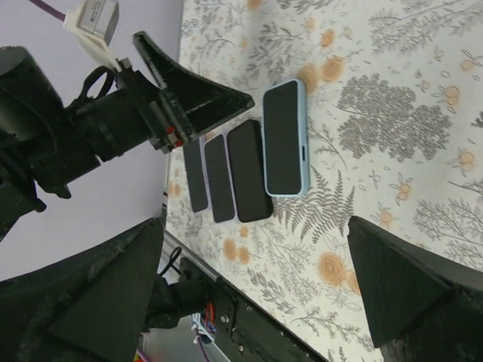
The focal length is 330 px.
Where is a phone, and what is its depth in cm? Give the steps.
Location: (285, 97)
Edges: (283, 82), (287, 195)
Apparent size = √((287 − 283)² + (195 − 82)²) = 113 px
True size ≈ 15.0 cm
Depth = focal length × true size ÷ apparent size = 330 × 15.0 ÷ 113 = 43.8 cm
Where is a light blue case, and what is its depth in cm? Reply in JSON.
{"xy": [303, 145], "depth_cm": 41.4}
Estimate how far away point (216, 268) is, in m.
0.594
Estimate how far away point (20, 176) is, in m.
0.278
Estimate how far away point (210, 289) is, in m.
0.600
